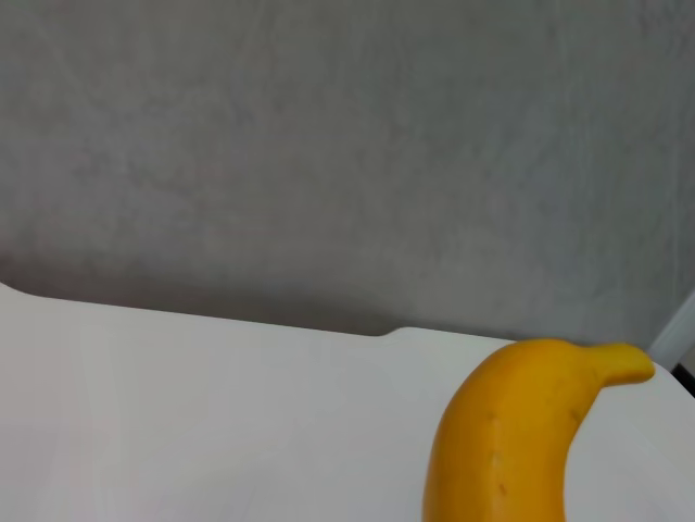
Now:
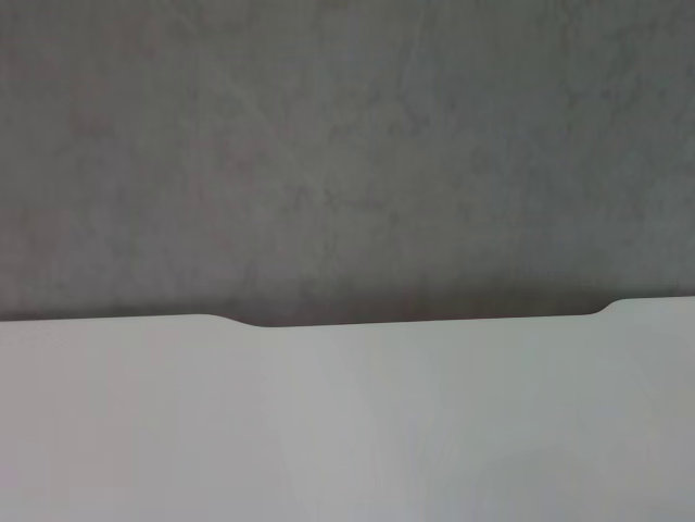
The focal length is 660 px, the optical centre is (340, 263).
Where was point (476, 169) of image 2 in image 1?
[292, 177]
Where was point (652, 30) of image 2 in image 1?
[476, 87]
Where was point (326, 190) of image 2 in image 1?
[130, 163]
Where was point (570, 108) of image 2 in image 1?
[390, 140]
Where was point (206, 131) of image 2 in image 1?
[0, 68]
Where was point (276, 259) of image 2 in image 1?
[61, 223]
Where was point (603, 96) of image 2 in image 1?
[422, 136]
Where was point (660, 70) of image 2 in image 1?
[477, 125]
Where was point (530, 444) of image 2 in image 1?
[277, 458]
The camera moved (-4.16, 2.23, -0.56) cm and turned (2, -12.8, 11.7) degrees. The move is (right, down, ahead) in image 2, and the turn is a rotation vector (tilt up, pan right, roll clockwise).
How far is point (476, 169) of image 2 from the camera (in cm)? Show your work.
Same point in image 1: (292, 177)
Lens distortion: small
Corrected for the turn = (292, 177) rotated by (-2, 12.8, -11.7) degrees = (425, 196)
Parallax in x = 425 - 476 = -51 px
Pixels from centre = 425 - 340 = 85 px
Depth = (focal length * move right - pixels from centre * move ahead) / parallax = (660 * (-4.16) - 85 * (-0.56)) / (-51) = (-2745.6 - (-47.6)) / (-51) = -2698 / (-51) = 52.9 cm
